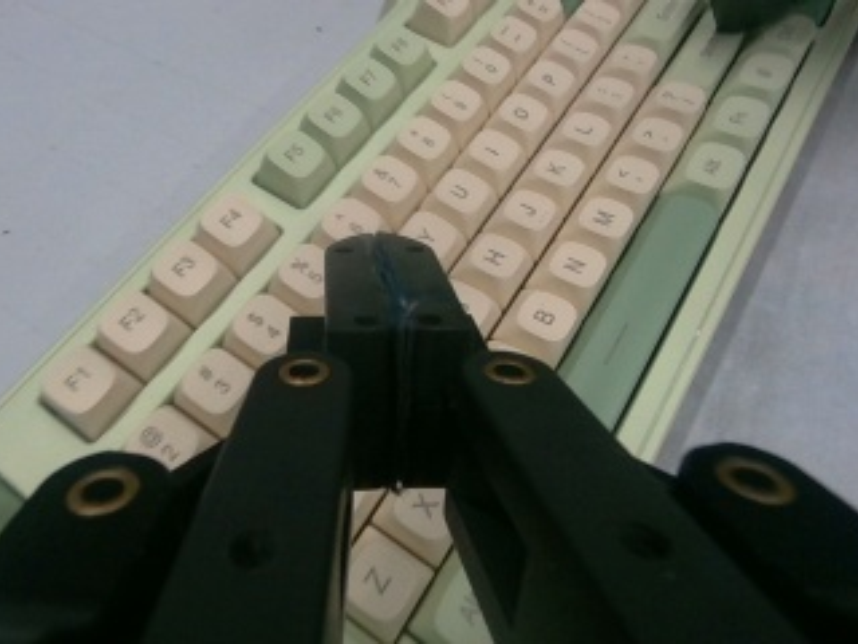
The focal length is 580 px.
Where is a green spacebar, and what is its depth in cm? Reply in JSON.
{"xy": [626, 326], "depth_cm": 14.7}
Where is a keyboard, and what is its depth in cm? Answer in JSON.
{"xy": [561, 138], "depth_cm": 17.7}
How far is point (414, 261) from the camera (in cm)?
10.6
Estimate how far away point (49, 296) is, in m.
0.198
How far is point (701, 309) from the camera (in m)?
0.156
